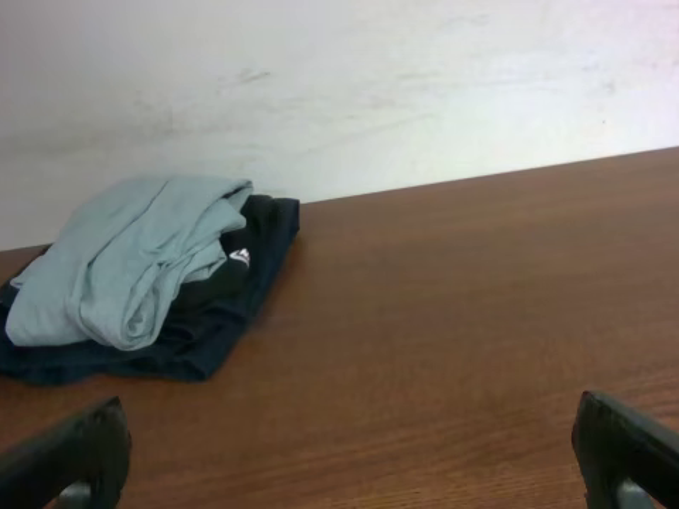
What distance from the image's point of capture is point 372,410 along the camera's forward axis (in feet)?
1.015

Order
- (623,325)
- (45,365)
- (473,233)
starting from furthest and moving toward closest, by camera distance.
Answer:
(473,233), (45,365), (623,325)

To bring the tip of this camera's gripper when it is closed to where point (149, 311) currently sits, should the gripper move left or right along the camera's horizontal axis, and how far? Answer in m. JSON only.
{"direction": "left", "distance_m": 0.154}

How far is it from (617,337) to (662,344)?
0.095 feet

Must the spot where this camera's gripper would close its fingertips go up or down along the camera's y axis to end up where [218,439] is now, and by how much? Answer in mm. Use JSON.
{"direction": "down", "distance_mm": 89}

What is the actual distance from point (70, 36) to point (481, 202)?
0.505m

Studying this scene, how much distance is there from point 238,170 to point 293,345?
302 millimetres

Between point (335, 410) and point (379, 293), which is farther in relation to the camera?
point (379, 293)

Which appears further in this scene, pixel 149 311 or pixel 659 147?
pixel 659 147

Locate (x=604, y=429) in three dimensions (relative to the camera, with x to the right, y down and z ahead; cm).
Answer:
(4.9, 3.2, 8.2)

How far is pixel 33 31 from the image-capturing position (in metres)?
0.509

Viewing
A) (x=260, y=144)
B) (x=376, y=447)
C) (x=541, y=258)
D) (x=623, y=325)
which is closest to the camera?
(x=376, y=447)

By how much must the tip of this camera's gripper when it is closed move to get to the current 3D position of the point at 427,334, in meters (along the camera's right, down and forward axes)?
(0.068, 0.030, 0.272)

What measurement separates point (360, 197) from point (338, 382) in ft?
1.094

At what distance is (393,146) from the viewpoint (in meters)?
0.598

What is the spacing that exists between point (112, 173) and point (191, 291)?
0.289 metres

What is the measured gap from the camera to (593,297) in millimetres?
375

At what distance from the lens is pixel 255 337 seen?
39.5 cm

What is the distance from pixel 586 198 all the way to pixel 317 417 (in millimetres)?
415

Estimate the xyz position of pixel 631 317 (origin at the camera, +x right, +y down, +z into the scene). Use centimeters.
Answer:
(22.8, 4.9, 34.9)

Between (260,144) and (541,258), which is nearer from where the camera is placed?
(541,258)

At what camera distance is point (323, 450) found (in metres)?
0.288

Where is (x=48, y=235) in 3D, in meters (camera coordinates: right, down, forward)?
(-0.392, -0.026, 0.629)

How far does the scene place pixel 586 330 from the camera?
0.344 metres

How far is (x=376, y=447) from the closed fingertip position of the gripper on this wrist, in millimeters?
208

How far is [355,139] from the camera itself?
590 millimetres

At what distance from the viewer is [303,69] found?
1.785 ft
